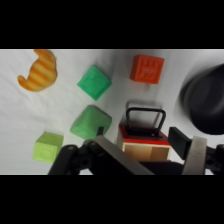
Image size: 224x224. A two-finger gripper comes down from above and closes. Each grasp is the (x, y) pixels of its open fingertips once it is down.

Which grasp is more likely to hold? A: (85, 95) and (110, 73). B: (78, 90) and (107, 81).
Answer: A

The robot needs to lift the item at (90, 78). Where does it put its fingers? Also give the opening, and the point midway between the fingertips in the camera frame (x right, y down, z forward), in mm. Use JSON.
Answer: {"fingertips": [[83, 70], [107, 93]], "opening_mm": 79, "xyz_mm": [-40, -75, 294]}

